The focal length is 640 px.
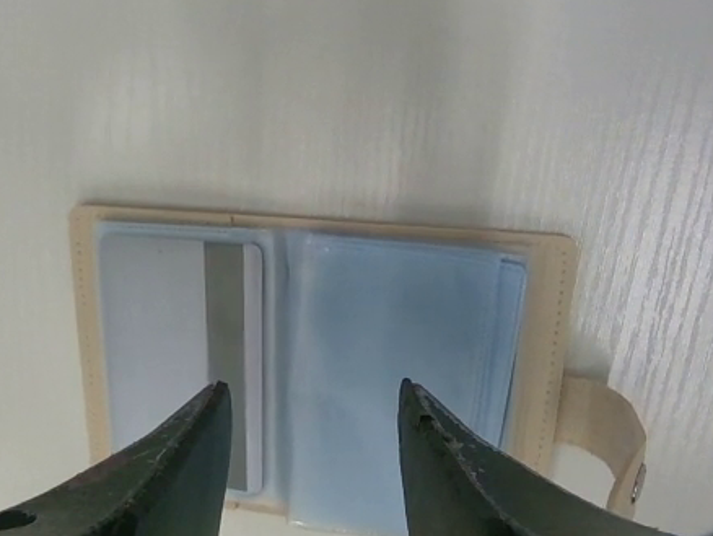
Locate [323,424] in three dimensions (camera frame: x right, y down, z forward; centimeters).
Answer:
(-1.1, 5.0, 20.3)

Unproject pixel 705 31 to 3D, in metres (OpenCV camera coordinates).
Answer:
(0.084, -0.057, 0.160)

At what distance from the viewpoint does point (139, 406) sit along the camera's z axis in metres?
0.217

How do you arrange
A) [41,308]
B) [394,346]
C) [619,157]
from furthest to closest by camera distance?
[41,308], [394,346], [619,157]

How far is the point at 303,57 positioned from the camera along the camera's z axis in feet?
0.600

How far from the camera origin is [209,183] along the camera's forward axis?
19.7 centimetres

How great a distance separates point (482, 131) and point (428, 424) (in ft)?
0.303

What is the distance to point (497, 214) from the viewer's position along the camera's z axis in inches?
7.09

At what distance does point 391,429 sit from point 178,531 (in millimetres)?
118

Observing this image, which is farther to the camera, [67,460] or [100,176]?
[67,460]

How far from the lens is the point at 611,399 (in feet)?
0.594

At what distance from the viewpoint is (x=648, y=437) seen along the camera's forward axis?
0.183 meters

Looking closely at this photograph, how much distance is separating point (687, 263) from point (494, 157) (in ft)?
0.190

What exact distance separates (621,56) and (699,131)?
27mm

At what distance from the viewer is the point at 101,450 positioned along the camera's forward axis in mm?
228

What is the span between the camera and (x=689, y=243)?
0.170 meters

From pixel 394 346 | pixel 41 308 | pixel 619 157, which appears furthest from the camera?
pixel 41 308

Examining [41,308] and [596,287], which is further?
[41,308]

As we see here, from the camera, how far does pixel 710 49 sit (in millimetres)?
161

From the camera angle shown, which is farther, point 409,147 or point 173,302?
point 173,302

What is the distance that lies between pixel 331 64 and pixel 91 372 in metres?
0.134

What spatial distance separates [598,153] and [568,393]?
67 millimetres

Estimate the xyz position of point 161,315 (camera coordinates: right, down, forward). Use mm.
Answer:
(-63, 15, 205)
